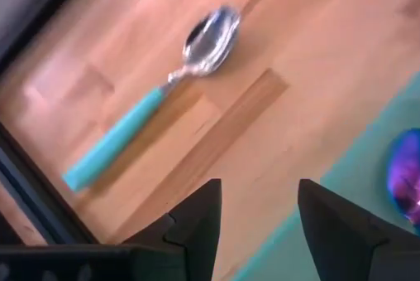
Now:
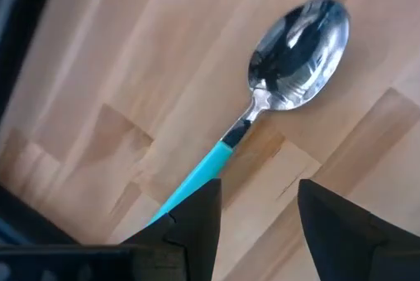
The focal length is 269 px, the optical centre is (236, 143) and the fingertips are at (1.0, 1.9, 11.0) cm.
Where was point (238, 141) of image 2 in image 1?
[170, 93]
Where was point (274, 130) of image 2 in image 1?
[194, 90]
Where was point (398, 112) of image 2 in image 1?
[274, 83]
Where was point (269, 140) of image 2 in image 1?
[191, 96]
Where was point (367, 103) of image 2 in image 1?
[254, 76]
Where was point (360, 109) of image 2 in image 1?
[250, 80]
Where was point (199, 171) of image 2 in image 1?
[140, 108]
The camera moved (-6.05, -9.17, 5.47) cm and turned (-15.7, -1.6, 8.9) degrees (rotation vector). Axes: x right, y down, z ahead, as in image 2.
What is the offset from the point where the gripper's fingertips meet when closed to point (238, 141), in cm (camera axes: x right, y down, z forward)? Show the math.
Same point in image 1: (170, 93)
Lens distortion: small
Corrected for the turn = (170, 93) rotated by (15.7, 1.6, -8.9) degrees = (159, 23)
Parallax in y = 23 - 141 = -118 px
Pixels from centre = 23 - 143 = -120 px
Depth = (focal length * move down - pixels from centre * move ahead) / parallax = (269 * (-9.17) - (-120) * 5.47) / (-118) = (-2466.73 - (-656.4)) / (-118) = -1810.33 / (-118) = 15.3 cm
Right of the camera = (x - centre x) * depth / focal length = (238 - 236) * 15.3 / 269 = 0.1 cm
Down from the camera = (y - centre y) * depth / focal length = (141 - 143) * 15.3 / 269 = -0.1 cm
From the fingertips = (right, down, depth) - fingertips = (0.1, -0.1, 15.3) - (1.0, 1.9, 11.0) = (-0.9, -2.0, 4.3) cm
Would the fingertips close on that exact spot? no
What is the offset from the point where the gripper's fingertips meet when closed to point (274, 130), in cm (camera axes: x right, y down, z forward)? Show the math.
Same point in image 1: (194, 90)
Lens distortion: small
Corrected for the turn = (194, 90) rotated by (15.7, 1.6, -8.9) degrees = (184, 15)
Parallax in y = 15 - 130 = -115 px
Pixels from centre = 15 - 143 = -128 px
Depth = (focal length * move down - pixels from centre * move ahead) / parallax = (269 * (-9.17) - (-128) * 5.47) / (-115) = (-2466.73 - (-700.16)) / (-115) = -1766.57 / (-115) = 15.4 cm
Right of the camera = (x - centre x) * depth / focal length = (274 - 236) * 15.4 / 269 = 2.2 cm
Down from the camera = (y - centre y) * depth / focal length = (130 - 143) * 15.4 / 269 = -0.7 cm
From the fingertips = (right, down, depth) - fingertips = (2.2, -0.7, 15.4) - (1.0, 1.9, 11.0) = (1.2, -2.6, 4.4) cm
Would the fingertips close on that exact spot? no
